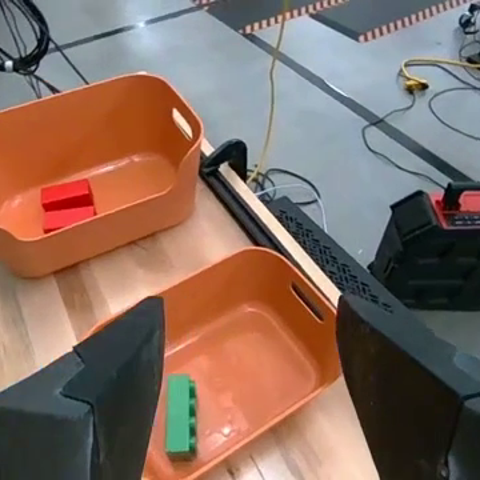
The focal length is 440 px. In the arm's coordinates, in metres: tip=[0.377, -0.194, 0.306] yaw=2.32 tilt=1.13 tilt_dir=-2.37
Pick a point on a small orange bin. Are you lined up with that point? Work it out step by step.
Small orange bin: pixel (239, 339)
Spot straight below the gripper: below the image
Error right in the image ≈ 0.011 m
Error up in the image ≈ 0.172 m
Image right, in the arm's axes = (cos(yaw), sin(yaw)) = (cos(2.32), sin(2.32)) = (-0.681, 0.732)
Image up, in the arm's axes = (-sin(yaw), cos(yaw)) = (-0.732, -0.681)
Move = error right × image right + error up × image up = 0.011 × (-0.681, 0.732) + 0.172 × (-0.732, -0.681) = (-0.133, -0.109) m
Goal = tip + move = (0.377, -0.194) + (-0.133, -0.109) = (0.244, -0.303) m
Length of the move = √((-0.133)² + (-0.109)²) = 0.172 m
Lined up (within 0.02 m)? 0.172 ≥ 0.02, so no
